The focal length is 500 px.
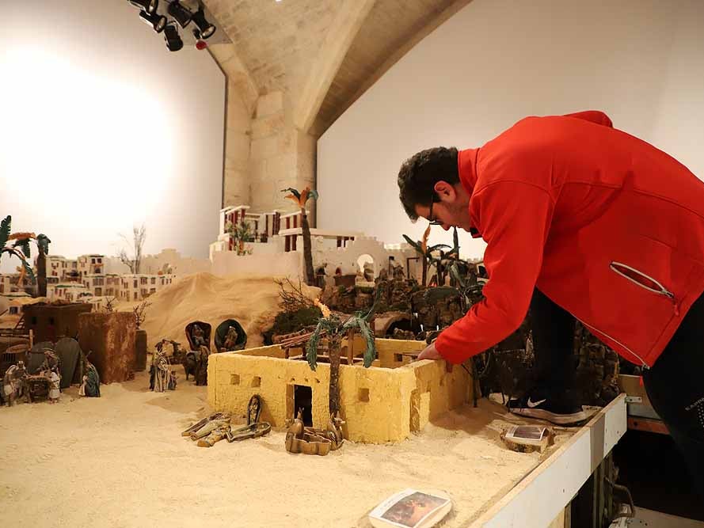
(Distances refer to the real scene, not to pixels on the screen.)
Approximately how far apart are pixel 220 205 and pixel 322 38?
10.4 feet

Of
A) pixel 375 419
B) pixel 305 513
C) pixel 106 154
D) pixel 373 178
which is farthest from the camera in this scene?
pixel 373 178

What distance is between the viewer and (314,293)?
5.94 meters

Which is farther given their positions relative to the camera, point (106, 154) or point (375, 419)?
point (106, 154)

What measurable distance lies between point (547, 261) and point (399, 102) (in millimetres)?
6228

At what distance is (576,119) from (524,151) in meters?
0.32

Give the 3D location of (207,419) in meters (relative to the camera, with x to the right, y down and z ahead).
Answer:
(-0.78, 0.84, 2.70)

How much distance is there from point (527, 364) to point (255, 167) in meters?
6.99

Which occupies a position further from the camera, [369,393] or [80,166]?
[80,166]

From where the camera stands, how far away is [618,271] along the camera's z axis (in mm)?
1814

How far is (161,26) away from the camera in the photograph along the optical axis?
5.47 m

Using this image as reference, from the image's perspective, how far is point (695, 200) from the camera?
1767mm

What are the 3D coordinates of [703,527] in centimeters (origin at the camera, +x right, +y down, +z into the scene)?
(266, 200, 389)

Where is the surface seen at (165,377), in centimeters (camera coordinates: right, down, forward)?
(-136, 83, 362)

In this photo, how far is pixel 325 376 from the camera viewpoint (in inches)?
103

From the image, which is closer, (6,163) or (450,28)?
(6,163)

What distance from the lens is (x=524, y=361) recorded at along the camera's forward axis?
323 cm

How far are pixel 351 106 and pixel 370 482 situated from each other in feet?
24.0

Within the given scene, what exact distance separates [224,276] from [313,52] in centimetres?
414

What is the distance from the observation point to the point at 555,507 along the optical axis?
1.94 m

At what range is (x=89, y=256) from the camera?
5.93 meters

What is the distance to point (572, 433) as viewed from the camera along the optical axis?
255 centimetres

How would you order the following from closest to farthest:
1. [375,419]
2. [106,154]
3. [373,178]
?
1. [375,419]
2. [106,154]
3. [373,178]
